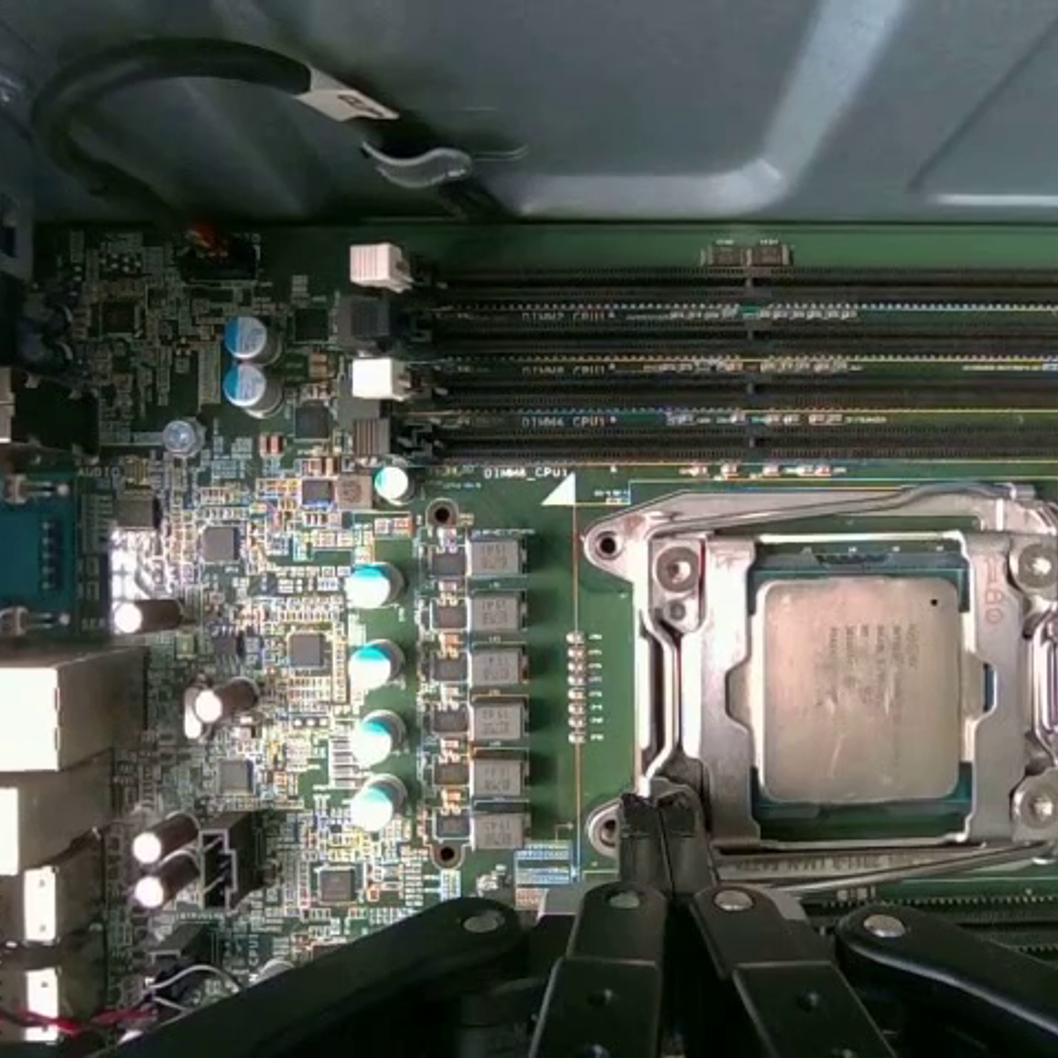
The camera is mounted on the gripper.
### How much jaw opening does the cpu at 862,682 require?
4.1 cm

